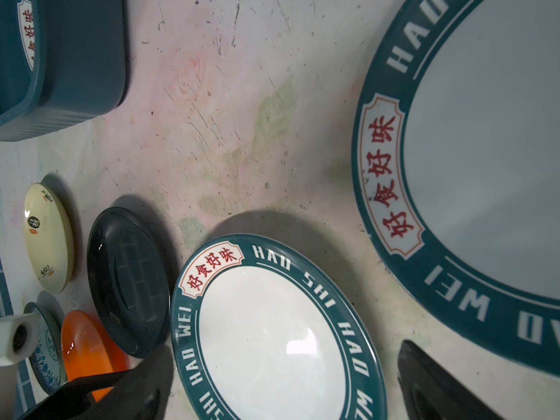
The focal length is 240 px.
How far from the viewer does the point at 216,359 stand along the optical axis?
8.05 inches

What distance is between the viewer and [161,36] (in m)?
0.213

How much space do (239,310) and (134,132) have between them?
198mm

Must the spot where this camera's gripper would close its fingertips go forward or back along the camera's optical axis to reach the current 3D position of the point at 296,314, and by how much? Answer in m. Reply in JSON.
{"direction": "forward", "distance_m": 0.074}

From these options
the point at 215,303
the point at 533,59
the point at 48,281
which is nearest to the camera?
the point at 533,59

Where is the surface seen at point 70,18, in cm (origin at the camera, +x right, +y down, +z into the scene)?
(-15.9, -13.5, 18.3)

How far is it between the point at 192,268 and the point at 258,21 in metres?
0.177

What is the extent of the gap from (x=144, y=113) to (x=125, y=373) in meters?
0.229

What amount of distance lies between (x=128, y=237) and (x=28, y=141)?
31.1cm

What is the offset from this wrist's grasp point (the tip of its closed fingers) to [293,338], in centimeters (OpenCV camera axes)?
(1.0, 3.5, 7.7)

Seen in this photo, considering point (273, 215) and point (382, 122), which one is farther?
point (273, 215)

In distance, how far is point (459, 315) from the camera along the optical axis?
11.2cm

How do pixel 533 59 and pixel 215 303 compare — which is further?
pixel 215 303

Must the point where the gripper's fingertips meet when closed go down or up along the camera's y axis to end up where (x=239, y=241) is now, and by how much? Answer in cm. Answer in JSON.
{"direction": "up", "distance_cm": 3.3}

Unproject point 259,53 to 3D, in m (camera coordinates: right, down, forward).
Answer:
(-0.014, -0.102, 0.168)

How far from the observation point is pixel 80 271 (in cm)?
33.4

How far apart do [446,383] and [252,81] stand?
0.598 feet

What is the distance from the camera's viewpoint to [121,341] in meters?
0.261

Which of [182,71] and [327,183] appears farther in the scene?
[182,71]

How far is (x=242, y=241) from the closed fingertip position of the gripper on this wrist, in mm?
81

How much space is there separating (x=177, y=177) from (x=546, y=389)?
268 mm

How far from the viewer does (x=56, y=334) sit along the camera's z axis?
37.5 cm

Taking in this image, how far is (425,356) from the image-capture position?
0.080m

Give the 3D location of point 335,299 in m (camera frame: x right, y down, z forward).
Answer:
(0.033, 0.049, 0.136)

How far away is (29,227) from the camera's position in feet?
1.229

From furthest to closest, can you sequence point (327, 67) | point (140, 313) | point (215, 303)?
point (140, 313) > point (215, 303) > point (327, 67)

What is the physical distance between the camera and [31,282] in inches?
17.16
